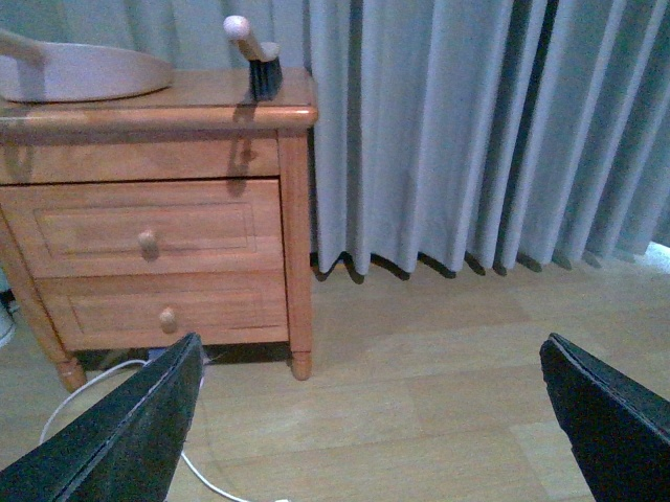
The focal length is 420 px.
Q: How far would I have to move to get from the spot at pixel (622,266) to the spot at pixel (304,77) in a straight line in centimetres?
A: 103.5 centimetres
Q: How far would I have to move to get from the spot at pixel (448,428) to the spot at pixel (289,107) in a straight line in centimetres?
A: 59.3 centimetres
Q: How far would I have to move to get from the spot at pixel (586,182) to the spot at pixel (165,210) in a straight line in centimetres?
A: 89.3 centimetres
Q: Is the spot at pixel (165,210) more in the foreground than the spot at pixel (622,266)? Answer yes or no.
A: yes
